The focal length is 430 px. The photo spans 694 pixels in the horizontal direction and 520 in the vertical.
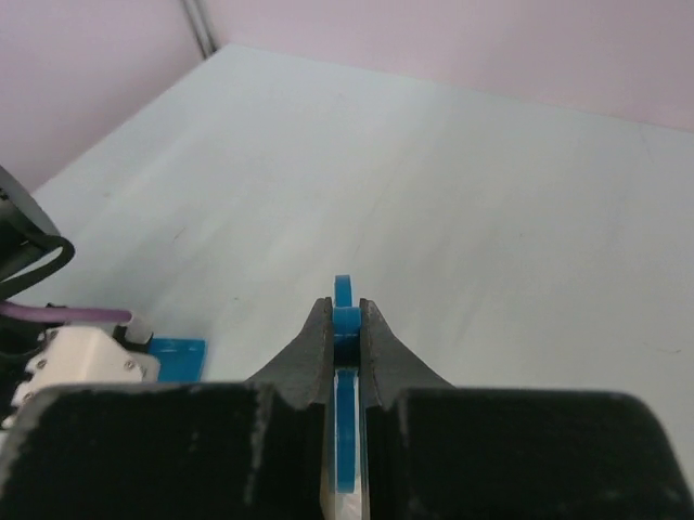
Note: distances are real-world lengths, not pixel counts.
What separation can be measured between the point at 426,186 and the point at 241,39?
1.626 feet

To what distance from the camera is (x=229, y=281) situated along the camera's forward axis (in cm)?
43.1

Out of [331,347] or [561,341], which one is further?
[561,341]

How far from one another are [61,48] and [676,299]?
790 mm

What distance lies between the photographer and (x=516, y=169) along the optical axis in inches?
18.83

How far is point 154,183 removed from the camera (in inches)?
21.35

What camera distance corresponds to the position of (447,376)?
1.126ft

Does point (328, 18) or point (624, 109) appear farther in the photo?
point (328, 18)

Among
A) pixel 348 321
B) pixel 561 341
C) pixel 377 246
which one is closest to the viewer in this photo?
pixel 348 321

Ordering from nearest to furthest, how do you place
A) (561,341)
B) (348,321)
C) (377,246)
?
(348,321)
(561,341)
(377,246)

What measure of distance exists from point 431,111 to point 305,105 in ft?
0.584

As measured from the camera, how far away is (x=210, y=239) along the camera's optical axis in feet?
1.536

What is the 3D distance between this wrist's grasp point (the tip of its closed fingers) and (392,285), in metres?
0.258

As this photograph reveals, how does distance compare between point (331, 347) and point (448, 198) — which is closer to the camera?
point (331, 347)

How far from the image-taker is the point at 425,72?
24.28 inches

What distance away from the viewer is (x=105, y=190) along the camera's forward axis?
0.548m

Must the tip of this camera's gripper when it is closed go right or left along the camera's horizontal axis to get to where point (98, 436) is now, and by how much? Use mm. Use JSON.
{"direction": "left", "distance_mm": 18}

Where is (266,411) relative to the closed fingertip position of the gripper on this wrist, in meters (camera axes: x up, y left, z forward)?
(0.004, 0.005, -0.115)

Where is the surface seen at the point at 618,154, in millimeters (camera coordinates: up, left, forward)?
(117, -309, 475)

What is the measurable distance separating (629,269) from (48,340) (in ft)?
1.518

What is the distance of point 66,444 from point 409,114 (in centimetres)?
58.0

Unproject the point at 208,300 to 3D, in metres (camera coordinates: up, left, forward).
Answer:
(-0.042, 0.137, 0.419)

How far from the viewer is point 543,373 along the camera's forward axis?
1.101ft

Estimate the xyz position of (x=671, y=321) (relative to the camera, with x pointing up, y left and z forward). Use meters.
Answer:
(-0.054, -0.273, 0.348)

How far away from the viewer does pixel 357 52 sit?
2.138ft

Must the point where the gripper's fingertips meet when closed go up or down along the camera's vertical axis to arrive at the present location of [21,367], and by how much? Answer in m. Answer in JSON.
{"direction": "down", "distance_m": 0.051}

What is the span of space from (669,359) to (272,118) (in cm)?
52.8
